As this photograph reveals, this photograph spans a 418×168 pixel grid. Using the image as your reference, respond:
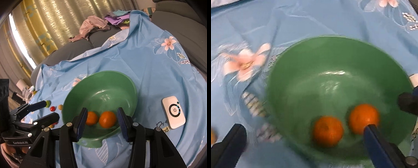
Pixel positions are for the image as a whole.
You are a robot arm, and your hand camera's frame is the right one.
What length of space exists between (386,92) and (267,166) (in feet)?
0.72

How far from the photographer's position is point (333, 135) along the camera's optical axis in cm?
21.1

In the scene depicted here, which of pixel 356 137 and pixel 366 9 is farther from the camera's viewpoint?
pixel 366 9

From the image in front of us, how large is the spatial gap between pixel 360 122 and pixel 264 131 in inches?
5.13

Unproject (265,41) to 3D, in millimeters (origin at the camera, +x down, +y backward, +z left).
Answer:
(-93, -347, 106)

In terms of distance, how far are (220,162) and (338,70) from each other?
0.860 ft

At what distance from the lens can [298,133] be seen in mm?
230

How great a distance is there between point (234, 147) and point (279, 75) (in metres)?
0.15

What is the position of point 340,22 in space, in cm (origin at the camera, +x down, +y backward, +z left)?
(-18.0, -46.2, -7.6)

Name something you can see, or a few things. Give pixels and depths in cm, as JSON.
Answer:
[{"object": "blue cloth", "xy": [279, 12], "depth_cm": 41.8}, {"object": "green bowl", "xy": [334, 50], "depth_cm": 28.6}]

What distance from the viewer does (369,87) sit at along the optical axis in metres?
0.29

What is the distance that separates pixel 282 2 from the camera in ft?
1.44

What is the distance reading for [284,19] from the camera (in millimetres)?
424

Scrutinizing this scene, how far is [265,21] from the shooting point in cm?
41.1

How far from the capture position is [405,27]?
47.7 centimetres

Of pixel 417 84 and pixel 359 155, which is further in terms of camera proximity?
pixel 417 84

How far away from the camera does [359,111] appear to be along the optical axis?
23.1 centimetres

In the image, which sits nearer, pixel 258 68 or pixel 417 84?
pixel 258 68
